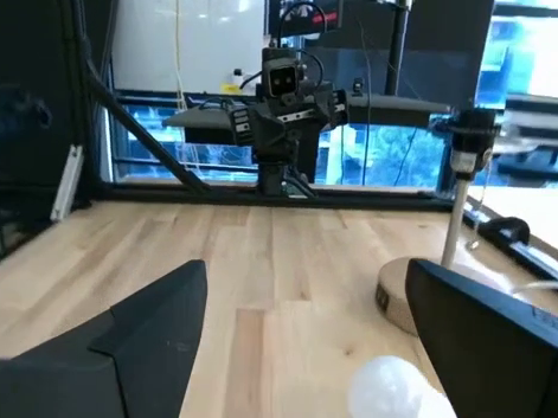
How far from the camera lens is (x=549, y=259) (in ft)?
1.85

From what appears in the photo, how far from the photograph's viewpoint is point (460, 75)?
10.393ft

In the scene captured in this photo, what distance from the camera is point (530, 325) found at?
6.7 cm

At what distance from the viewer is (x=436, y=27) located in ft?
10.11

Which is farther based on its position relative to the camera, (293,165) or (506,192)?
(506,192)

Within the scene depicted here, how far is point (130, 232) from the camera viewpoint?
615mm

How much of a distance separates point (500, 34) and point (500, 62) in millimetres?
211

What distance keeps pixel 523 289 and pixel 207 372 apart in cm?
41.4

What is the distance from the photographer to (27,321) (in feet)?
1.27

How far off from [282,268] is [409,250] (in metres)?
0.21

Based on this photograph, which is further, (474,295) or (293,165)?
(293,165)

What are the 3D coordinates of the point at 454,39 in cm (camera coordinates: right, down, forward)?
(140.9, -136.3, 309.7)

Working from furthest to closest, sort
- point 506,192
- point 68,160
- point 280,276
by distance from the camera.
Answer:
point 506,192 > point 68,160 > point 280,276

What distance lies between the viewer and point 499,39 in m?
3.13

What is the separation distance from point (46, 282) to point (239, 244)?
262 mm

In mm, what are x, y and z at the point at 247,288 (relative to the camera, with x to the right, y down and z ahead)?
(-39, 97, 472)

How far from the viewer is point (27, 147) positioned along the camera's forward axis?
76.6cm

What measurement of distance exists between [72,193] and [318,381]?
22.73 inches

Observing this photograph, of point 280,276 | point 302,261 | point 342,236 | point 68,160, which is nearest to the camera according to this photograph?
point 280,276

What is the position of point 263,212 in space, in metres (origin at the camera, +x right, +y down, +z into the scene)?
(-0.030, 0.007, 0.740)

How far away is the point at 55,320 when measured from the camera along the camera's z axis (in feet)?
1.28

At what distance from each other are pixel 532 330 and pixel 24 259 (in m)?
0.59

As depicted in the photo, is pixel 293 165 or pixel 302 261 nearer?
pixel 302 261
